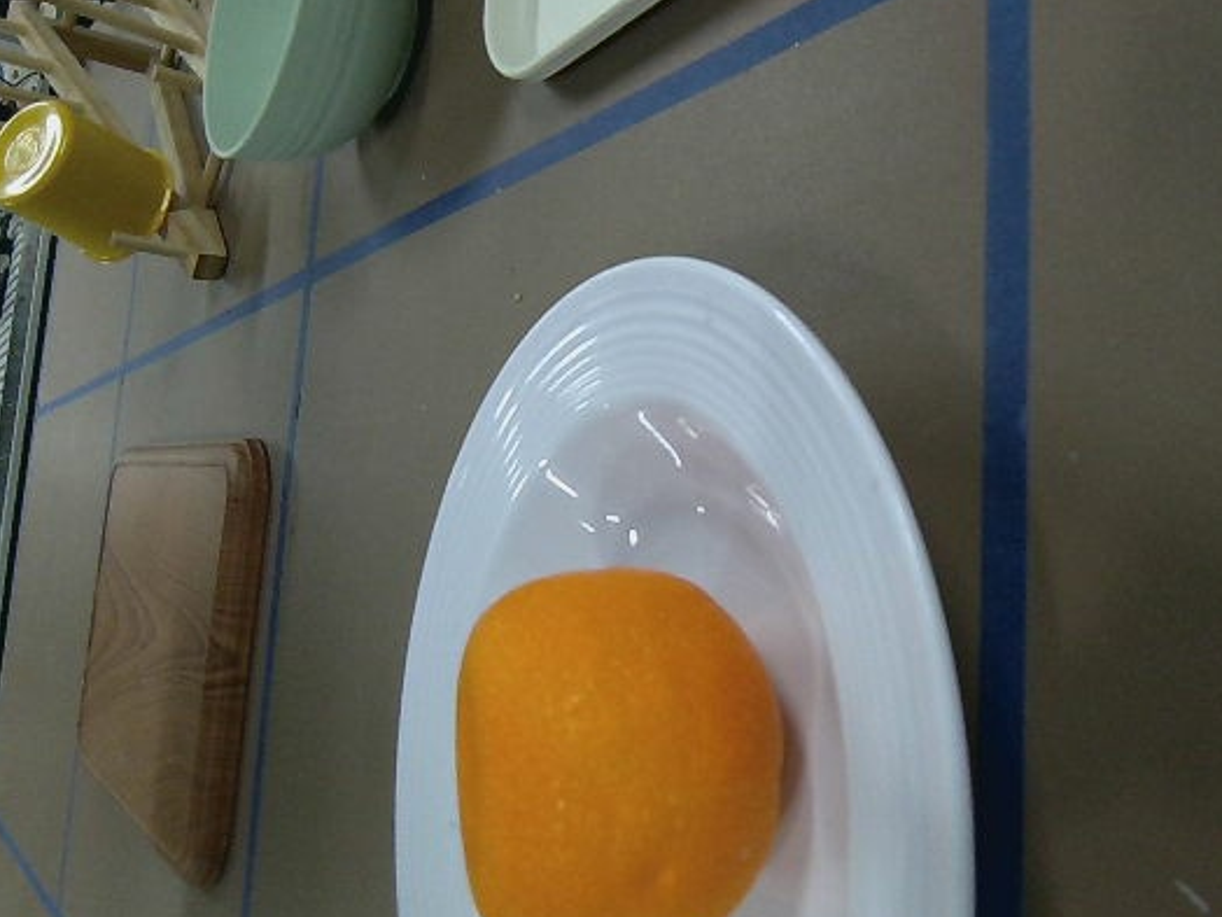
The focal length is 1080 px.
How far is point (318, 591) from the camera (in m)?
0.46
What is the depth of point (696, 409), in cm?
22.9
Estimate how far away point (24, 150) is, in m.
0.59
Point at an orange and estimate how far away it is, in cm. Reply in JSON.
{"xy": [621, 736], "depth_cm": 18.5}
